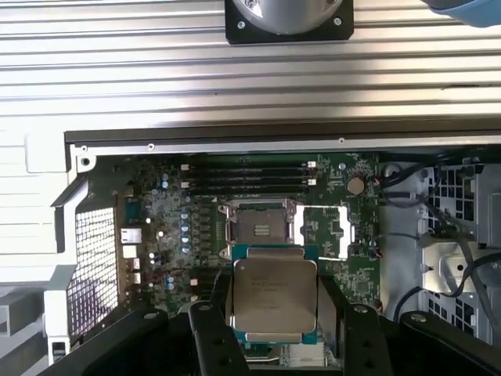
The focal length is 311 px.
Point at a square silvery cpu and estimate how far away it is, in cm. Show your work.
Position in the image: (272, 299)
Edges: (274, 246), (274, 341)
Span in pixels = 341 - 246 = 95 px
Real span ~ 4.9 cm
Depth = focal length * real span / span in pixels = 311 * 4.9 / 95 = 16.0 cm
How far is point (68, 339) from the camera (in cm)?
23.4
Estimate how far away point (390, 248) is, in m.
0.390
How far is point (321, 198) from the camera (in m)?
0.373
